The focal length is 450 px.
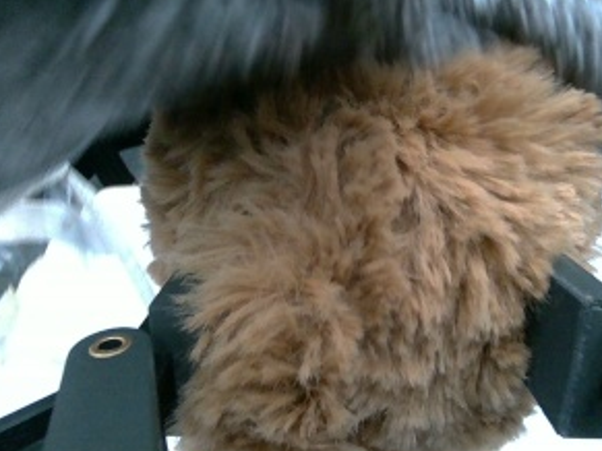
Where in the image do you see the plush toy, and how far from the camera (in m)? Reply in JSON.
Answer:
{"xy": [377, 269], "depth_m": 0.069}

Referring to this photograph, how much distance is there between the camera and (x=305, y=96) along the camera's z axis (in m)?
0.079

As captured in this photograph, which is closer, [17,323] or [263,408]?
[263,408]

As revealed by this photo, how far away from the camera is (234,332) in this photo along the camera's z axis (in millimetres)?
71

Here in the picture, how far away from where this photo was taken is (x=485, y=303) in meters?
0.072

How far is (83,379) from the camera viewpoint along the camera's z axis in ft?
0.213

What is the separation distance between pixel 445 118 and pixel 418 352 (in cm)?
3.9

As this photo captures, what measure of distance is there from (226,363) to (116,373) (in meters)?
0.016

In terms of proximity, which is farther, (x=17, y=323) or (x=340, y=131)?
(x=17, y=323)

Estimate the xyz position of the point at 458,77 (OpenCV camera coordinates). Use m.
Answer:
(0.028, -0.026, 0.077)

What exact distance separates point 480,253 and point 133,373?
2.25 inches

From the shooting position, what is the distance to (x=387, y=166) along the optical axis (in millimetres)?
71

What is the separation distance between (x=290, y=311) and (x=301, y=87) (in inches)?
1.53

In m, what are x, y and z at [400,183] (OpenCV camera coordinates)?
(0.016, -0.007, 0.071)

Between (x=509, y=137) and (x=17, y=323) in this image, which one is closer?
(x=509, y=137)

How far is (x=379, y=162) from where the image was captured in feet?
0.236

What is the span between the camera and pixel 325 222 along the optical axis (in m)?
0.072

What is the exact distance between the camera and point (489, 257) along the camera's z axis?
0.073m
